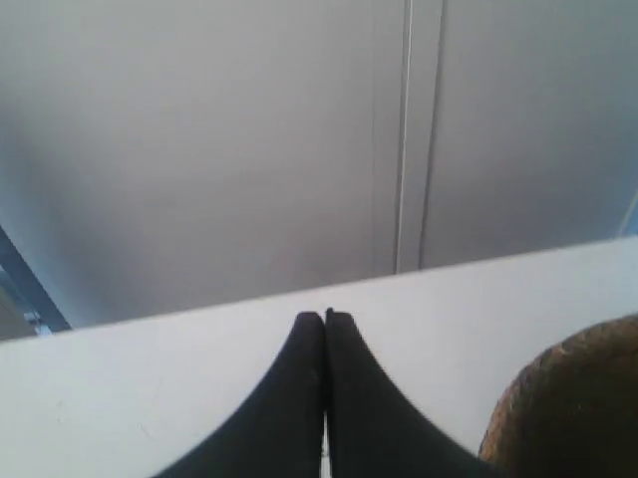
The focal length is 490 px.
1. Estimate the real-world distance between the surface at (x=363, y=382) and the surface at (x=412, y=196). Answer in cm.
about 84.7 cm
2. Estimate the real-world distance between the surface at (x=525, y=362) and the surface at (x=274, y=131). Answer in cm.
about 49.8 cm
3. Estimate the real-world distance between the surface at (x=42, y=169) and the surface at (x=422, y=230). Answer in cm.
about 68.2 cm
